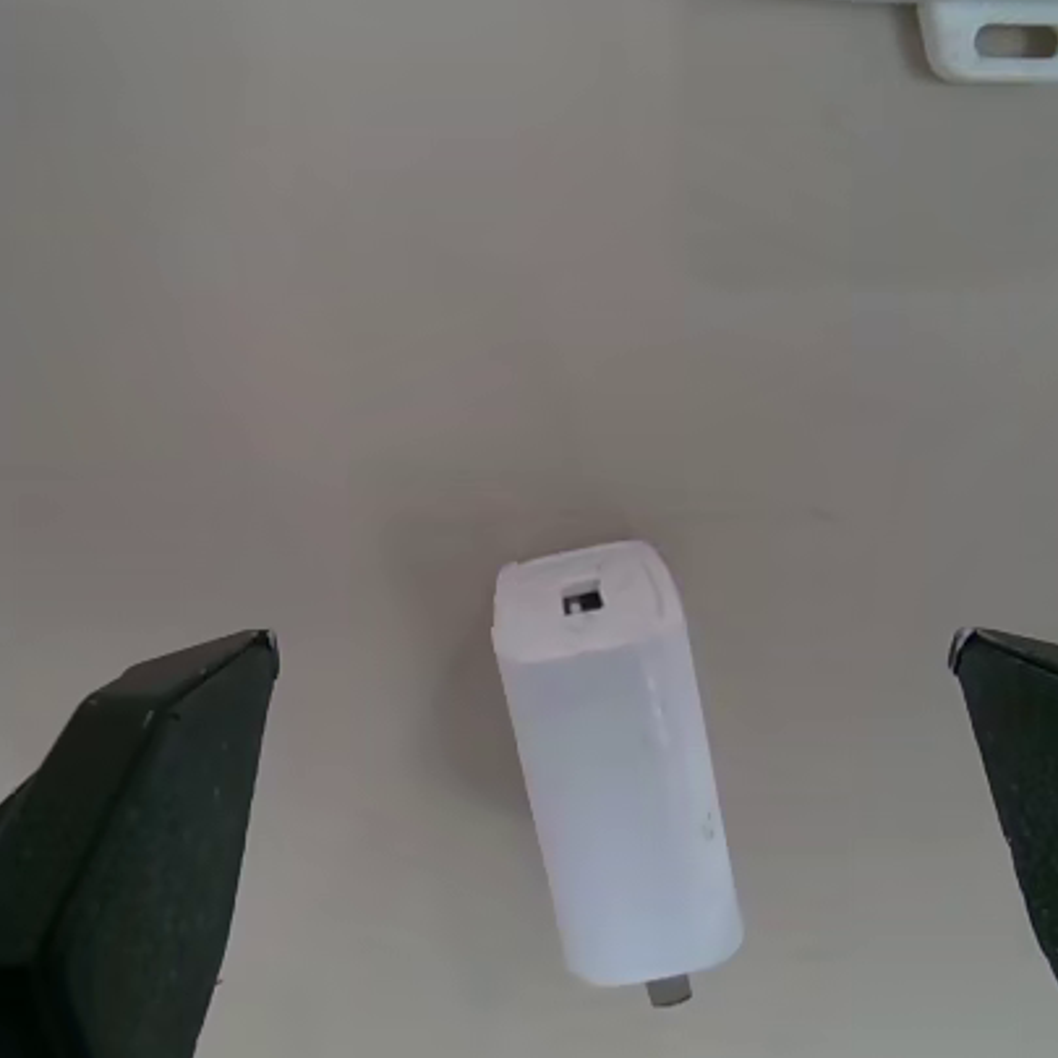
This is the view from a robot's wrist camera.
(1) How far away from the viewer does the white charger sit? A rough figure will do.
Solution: Looks like 13 cm.
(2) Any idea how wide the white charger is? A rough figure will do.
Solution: It measures about 2 cm.
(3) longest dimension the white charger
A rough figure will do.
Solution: Best guess, 7 cm.
